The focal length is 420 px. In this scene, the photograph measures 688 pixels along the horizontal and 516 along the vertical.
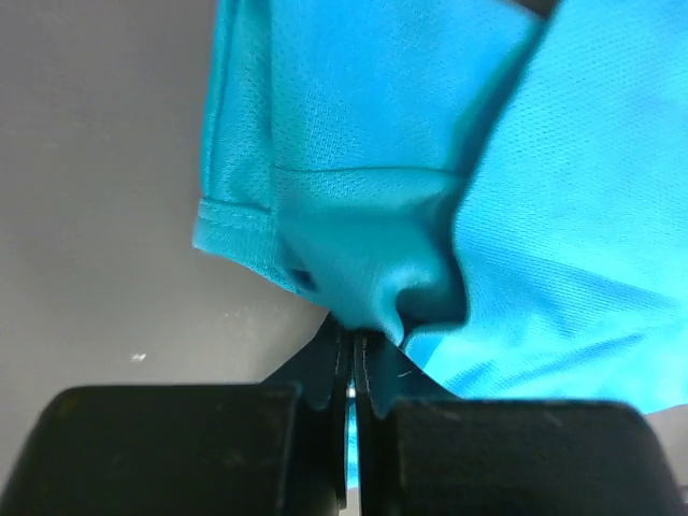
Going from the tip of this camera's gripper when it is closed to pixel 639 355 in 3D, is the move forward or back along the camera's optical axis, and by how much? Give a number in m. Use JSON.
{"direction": "forward", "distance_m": 0.042}

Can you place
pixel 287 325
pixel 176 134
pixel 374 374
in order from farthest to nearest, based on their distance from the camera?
pixel 287 325, pixel 176 134, pixel 374 374

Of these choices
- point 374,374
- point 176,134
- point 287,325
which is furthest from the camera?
point 287,325

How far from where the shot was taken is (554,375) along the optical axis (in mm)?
180

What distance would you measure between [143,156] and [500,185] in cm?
10.1

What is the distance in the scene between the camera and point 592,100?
0.404 ft

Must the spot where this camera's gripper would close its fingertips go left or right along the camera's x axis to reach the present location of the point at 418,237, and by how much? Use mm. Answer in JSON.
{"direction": "right", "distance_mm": 20}

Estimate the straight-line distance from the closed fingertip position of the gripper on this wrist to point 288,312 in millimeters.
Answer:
23

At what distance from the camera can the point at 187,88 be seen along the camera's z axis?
10.1 centimetres

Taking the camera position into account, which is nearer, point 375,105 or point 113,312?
point 375,105

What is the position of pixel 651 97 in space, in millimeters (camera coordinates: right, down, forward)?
(93, -50, 127)

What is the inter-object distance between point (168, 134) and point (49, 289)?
0.063 m

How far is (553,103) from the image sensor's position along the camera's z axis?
120 millimetres

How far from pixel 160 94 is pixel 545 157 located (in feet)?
0.357

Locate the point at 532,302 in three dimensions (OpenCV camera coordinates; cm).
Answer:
(6.3, 1.5, 14.5)

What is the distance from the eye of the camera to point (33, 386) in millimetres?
146

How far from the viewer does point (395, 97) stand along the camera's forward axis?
0.111 meters

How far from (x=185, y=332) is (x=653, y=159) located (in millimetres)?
169

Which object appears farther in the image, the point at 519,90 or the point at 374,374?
the point at 519,90

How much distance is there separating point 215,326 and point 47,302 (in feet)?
0.167

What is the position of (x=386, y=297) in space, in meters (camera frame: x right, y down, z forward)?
(0.011, 0.011, 0.122)

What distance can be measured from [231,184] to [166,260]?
0.113ft

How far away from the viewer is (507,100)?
0.384ft

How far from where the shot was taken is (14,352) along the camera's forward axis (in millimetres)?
136

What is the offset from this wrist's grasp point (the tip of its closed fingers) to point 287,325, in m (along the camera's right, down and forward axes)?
(-0.024, 0.005, 0.006)

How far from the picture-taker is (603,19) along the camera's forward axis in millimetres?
113
